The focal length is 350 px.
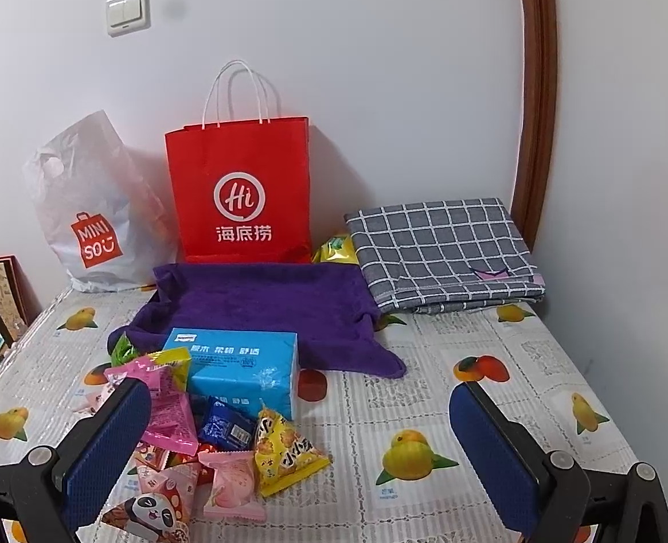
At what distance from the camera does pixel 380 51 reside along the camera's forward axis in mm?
551

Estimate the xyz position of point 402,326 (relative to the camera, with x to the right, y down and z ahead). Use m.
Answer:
(0.100, 0.080, 0.507)

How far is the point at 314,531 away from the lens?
24.3 centimetres

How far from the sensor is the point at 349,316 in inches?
20.62

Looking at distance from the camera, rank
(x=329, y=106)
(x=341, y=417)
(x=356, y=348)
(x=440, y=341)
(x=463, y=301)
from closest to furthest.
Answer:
(x=341, y=417) → (x=356, y=348) → (x=440, y=341) → (x=463, y=301) → (x=329, y=106)

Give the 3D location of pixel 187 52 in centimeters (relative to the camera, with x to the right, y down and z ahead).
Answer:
(-25.4, -40.1, 51.0)

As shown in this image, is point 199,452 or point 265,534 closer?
point 265,534

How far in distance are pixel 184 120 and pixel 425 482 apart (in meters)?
0.669

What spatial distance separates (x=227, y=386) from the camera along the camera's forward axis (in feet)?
1.098

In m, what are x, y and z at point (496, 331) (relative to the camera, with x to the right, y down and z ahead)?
(0.253, 0.089, 0.501)

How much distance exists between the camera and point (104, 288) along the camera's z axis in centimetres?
56.5

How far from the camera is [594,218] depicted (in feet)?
1.664

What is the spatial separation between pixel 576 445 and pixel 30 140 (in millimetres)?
1084

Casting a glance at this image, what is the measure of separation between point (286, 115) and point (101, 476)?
24.81 inches

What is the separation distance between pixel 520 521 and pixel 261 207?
1.797 ft

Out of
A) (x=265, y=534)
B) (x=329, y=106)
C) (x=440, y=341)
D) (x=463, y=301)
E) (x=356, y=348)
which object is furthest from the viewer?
(x=329, y=106)

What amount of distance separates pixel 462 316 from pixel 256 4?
63.8cm

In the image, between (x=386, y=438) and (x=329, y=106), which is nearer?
(x=386, y=438)

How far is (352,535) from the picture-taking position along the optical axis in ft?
0.793

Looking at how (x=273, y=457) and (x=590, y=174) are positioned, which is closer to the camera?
(x=273, y=457)

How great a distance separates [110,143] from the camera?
464mm

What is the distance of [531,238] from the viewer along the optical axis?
70.2 centimetres

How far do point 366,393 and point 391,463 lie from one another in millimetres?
101
